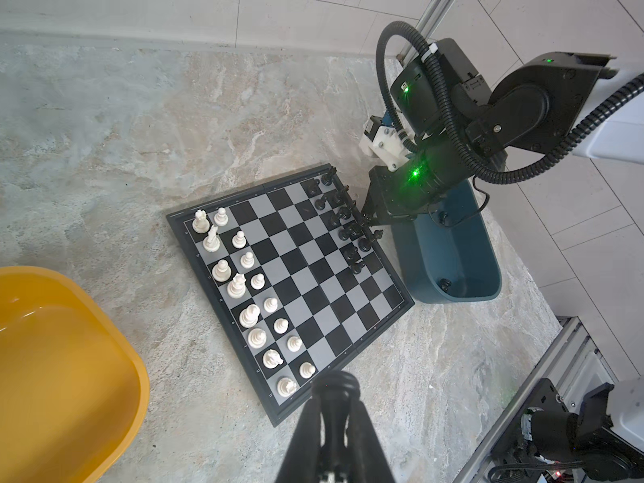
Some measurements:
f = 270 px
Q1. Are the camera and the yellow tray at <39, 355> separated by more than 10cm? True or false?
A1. True.

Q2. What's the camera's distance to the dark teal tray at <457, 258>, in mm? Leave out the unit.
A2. 505

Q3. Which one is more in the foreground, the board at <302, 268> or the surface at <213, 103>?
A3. board at <302, 268>

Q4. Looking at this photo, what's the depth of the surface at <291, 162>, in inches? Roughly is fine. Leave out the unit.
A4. 18

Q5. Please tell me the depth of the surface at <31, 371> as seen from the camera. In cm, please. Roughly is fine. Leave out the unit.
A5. 23

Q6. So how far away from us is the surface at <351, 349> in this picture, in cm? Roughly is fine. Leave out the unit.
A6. 34

